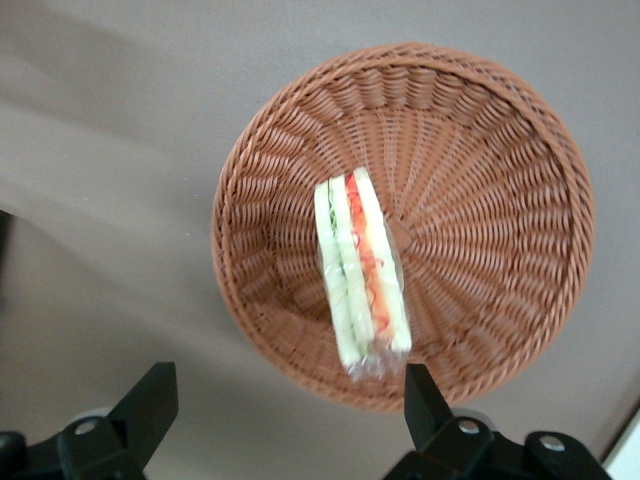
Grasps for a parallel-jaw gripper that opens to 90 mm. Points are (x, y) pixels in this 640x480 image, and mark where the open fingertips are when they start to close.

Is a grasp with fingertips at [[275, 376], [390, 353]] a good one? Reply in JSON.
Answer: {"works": false, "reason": "finger_hits_object"}

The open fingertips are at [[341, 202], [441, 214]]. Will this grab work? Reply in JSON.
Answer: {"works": false, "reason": "slips"}

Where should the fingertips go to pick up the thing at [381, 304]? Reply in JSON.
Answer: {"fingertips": [[316, 330], [421, 283]]}

